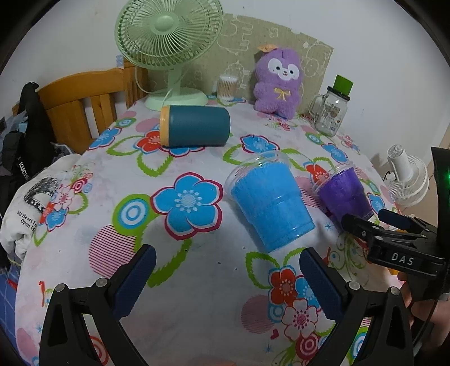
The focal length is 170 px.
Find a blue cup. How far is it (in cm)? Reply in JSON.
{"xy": [263, 186], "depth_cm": 14.9}
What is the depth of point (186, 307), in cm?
12.3
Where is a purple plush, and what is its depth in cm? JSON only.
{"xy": [278, 73], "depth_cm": 35.4}
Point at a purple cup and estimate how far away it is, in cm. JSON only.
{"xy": [339, 188], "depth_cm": 18.1}
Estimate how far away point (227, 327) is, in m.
0.116
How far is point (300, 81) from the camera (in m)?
0.375
